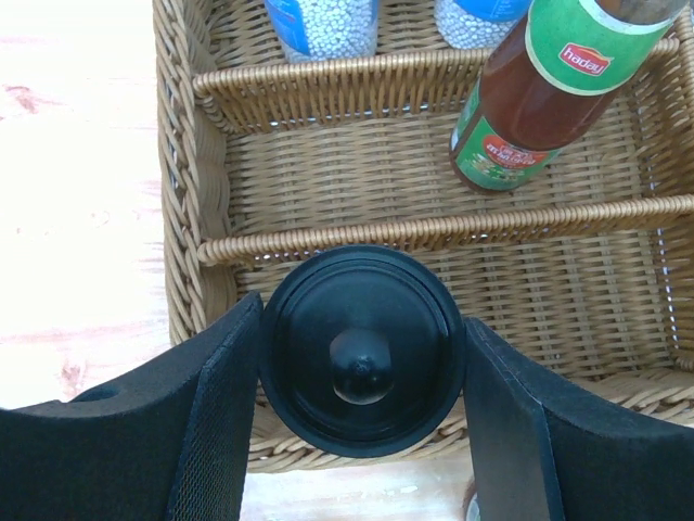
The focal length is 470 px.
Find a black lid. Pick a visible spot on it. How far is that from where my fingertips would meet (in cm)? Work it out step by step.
Where the fingertips would meet: at (374, 323), depth ≈ 14.9 cm
Black lid: at (363, 355), depth ≈ 11.3 cm
Forward = object depth − fingertip depth = 11.3 − 14.9 = -3.6 cm
Right of the fingertips ≈ -0.2 cm
Down from the fingertips ≈ 0.3 cm
Distance = √(forward² + right² + down²) = √((-3.6)² + (-0.2)² + 0.3²) = 3.6 cm
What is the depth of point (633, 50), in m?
0.136
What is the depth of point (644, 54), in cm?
14.3
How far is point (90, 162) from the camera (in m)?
0.291
